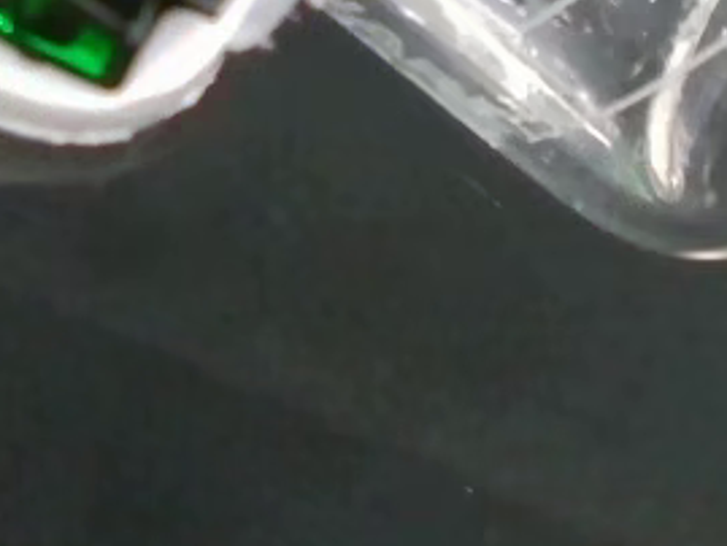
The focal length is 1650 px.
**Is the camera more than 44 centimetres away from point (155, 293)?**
No

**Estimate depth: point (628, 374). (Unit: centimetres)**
About 27.7 centimetres from the camera.

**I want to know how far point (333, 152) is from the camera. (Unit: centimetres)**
Maybe 26.8 centimetres.

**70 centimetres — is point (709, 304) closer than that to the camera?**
Yes

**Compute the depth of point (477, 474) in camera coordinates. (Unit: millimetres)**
It's about 265 millimetres away.

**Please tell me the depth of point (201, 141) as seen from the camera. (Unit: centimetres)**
It's roughly 26.1 centimetres from the lens.

